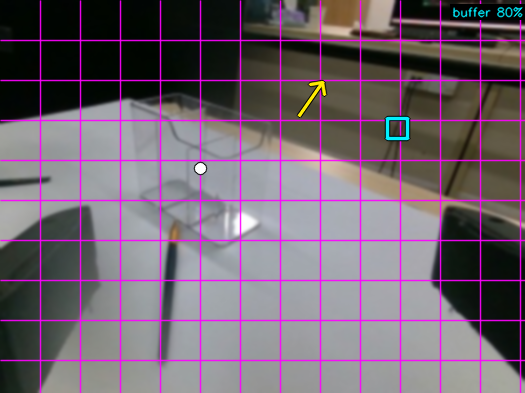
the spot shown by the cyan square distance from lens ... 1.46 m
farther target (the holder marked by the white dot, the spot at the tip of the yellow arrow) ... the spot at the tip of the yellow arrow
